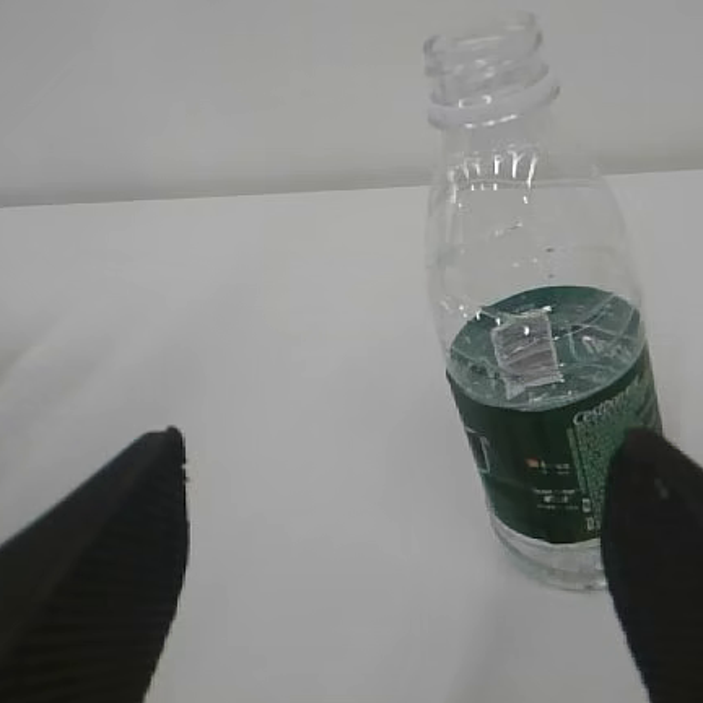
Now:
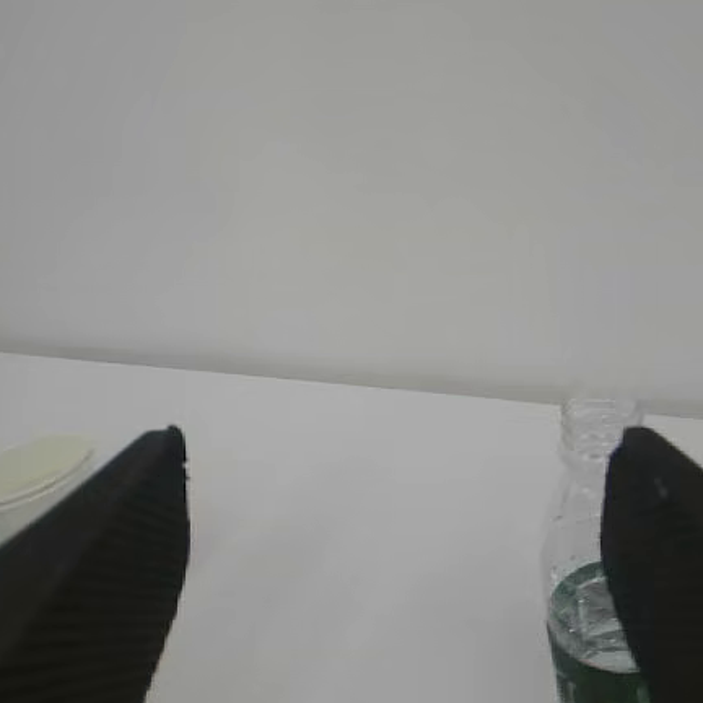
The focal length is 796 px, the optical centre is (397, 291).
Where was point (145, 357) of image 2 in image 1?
[28, 202]
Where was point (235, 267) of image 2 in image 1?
[102, 72]
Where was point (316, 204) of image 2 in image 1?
out of view
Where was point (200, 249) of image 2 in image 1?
[57, 54]
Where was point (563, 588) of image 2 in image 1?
[472, 326]
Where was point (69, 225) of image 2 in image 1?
out of view
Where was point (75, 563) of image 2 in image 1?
on the gripper
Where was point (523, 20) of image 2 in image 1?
out of view
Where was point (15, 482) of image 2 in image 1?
out of view
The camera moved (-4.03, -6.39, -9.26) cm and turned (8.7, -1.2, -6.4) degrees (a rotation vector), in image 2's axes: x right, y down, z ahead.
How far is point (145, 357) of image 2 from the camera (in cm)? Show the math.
Match in image 1: (28, 202)
Lens distortion: small
Corrected for the turn = (28, 202) rotated by (-8.7, 1.2, 6.4) degrees = (57, 284)
Disparity in x = 57 - 145 = -88 px
Pixels from centre = 57 - 397 = -340 px
Depth = (focal length * move right - pixels from centre * move ahead) / disparity = (796 * (-4.03) - (-340) * (-9.26)) / (-88) = (-3207.88 - 3148.4) / (-88) = -6356.28 / (-88) = 72.2 cm
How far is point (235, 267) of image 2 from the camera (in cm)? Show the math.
Match in image 1: (102, 72)
Lens distortion: small
Corrected for the turn = (102, 72) rotated by (-8.7, 1.2, 6.4) degrees = (148, 170)
Disparity in y = 170 - 267 = -97 px
Pixels from centre = 170 - 291 = -121 px
Depth = (focal length * move down - pixels from centre * move ahead) / disparity = (796 * (-6.39) - (-121) * (-9.26)) / (-97) = (-5086.44 - 1120.46) / (-97) = -6206.9 / (-97) = 64.0 cm
